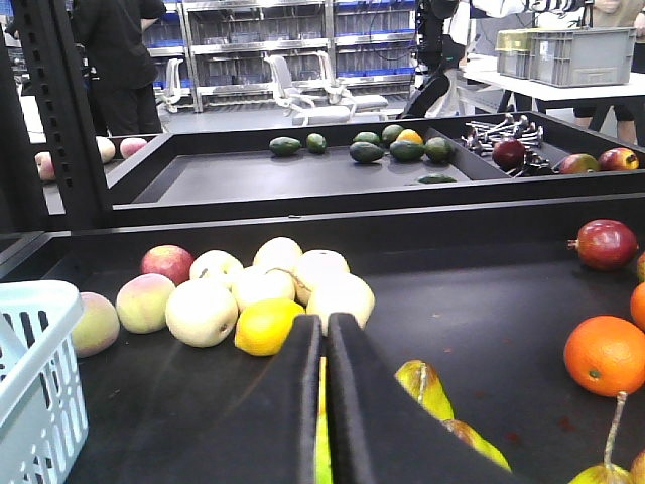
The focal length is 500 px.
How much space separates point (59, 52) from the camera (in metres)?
0.772

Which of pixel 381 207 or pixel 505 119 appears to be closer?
pixel 381 207

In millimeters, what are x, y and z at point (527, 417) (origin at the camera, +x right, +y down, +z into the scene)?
(201, 185, 485)

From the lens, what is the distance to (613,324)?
498mm

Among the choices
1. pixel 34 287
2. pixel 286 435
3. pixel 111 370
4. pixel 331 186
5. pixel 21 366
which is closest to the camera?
pixel 286 435

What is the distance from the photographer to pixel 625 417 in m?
0.477

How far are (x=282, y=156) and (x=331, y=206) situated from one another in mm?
630

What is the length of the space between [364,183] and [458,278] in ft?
1.698

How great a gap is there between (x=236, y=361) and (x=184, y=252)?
22.4 cm

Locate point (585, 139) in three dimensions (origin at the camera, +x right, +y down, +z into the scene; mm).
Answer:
(680, -223, 1285)

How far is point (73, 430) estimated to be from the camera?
45.1 centimetres

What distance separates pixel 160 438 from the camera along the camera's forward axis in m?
0.488

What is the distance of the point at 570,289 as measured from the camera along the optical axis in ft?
2.315

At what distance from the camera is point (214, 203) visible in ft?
3.009

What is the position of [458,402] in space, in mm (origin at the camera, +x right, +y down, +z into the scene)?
(141, 179, 508)

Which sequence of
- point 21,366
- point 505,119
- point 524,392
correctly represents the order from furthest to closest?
point 505,119 → point 524,392 → point 21,366

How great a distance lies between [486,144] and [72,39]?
1.046m

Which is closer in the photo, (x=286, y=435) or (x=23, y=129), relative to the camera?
(x=286, y=435)

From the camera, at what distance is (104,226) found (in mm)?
889

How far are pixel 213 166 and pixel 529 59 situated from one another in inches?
66.32

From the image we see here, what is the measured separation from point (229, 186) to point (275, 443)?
48.01 inches

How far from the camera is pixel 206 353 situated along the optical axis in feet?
2.011

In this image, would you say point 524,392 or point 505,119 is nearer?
point 524,392
